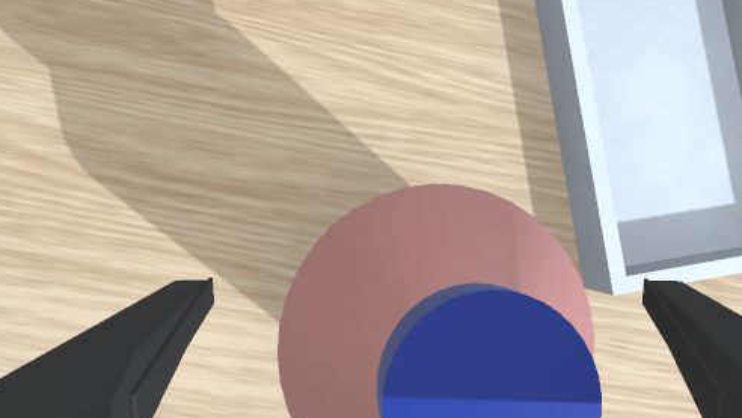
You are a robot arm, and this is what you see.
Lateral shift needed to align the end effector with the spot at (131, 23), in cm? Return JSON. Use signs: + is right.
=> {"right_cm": -10.7}
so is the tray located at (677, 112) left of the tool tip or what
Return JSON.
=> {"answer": false}
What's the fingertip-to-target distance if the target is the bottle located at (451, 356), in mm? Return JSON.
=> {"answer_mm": 27}
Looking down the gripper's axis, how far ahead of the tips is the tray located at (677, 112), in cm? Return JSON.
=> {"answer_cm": 17.0}
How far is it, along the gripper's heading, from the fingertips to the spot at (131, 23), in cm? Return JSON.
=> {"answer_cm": 16.0}
